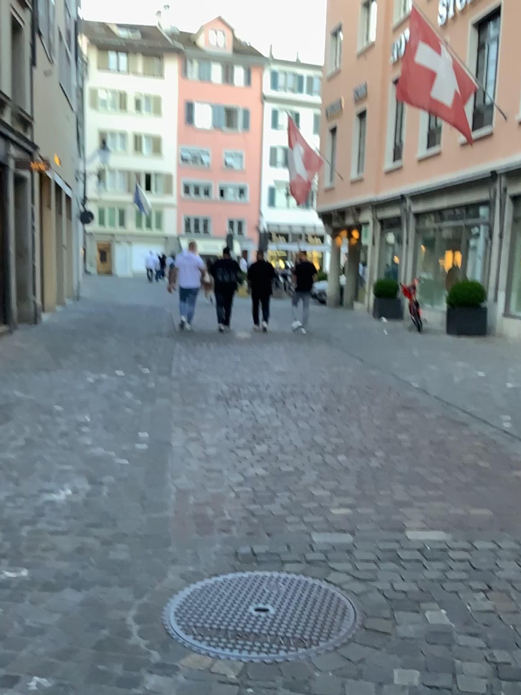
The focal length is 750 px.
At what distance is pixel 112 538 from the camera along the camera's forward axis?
3491mm

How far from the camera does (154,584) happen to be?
2.99 meters

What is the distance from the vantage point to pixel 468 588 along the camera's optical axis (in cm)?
296

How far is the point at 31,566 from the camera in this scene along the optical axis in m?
3.10

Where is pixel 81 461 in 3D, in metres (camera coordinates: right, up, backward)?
(-1.06, -0.67, -4.41)

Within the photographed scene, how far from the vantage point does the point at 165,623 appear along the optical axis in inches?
103

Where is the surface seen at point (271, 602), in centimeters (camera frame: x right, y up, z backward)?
(4, -95, -278)

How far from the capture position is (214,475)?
4307 mm

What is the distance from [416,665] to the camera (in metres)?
2.36

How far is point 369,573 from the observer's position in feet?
10.2

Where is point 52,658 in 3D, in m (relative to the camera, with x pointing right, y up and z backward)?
(-0.66, -0.99, -2.37)

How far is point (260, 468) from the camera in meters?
4.40
